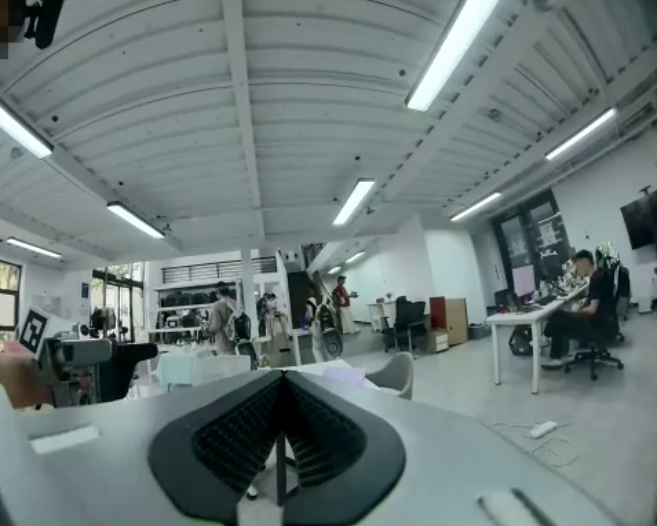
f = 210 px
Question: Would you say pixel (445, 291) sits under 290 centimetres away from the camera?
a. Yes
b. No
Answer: b

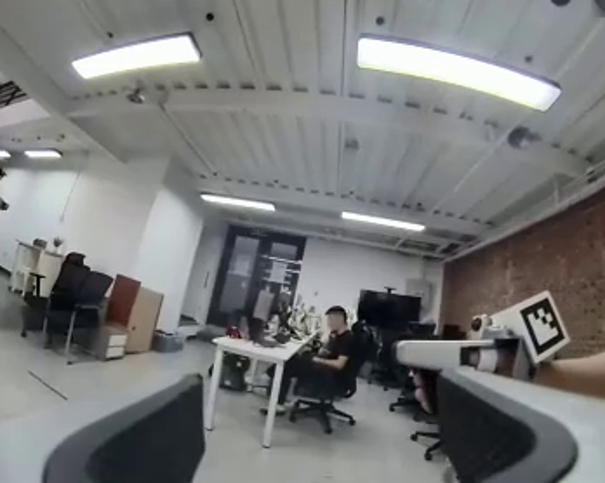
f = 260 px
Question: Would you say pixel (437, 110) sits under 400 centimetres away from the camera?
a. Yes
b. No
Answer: a

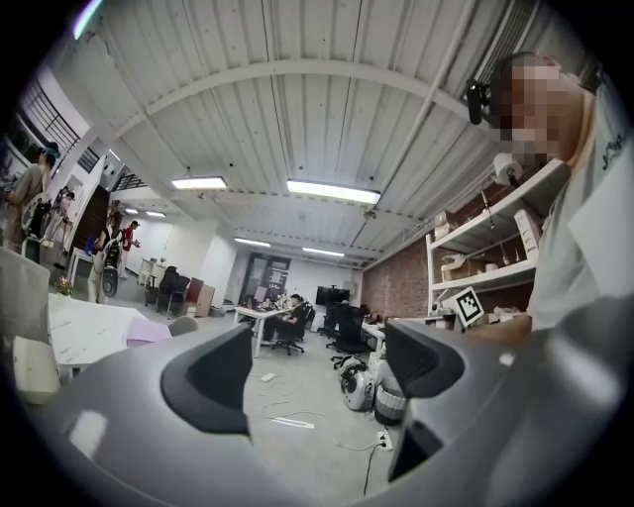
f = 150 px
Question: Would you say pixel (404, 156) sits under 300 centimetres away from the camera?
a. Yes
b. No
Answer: a

